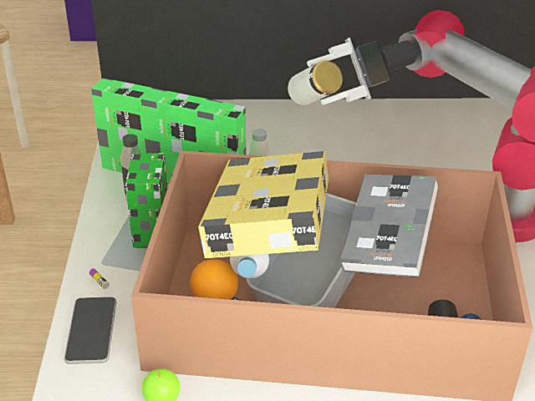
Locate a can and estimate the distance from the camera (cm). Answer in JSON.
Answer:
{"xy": [315, 83], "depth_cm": 159.9}

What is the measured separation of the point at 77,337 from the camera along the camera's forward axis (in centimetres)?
140.8

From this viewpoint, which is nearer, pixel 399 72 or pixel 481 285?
pixel 481 285

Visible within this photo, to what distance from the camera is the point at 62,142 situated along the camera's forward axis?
3107 millimetres

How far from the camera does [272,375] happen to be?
4.368ft

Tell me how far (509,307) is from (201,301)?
49.7cm

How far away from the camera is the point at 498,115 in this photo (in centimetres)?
201.0

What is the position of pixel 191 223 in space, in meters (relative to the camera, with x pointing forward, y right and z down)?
(1.663, -0.154, 0.046)

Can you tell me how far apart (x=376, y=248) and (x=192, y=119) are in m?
0.497

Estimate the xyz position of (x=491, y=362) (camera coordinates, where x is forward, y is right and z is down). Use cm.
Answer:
(126.1, 34.3, 24.9)

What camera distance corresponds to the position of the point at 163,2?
190.2 cm

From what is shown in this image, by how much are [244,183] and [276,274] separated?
181mm

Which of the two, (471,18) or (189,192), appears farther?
(471,18)

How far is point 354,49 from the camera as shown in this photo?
1.703 metres

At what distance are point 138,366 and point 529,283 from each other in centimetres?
73.1

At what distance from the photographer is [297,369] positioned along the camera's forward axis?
1317mm

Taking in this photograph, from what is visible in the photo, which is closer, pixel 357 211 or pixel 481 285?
pixel 357 211

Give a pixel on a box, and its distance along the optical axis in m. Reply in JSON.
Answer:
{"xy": [145, 195], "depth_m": 1.527}

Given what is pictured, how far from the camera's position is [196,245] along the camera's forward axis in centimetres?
160.9
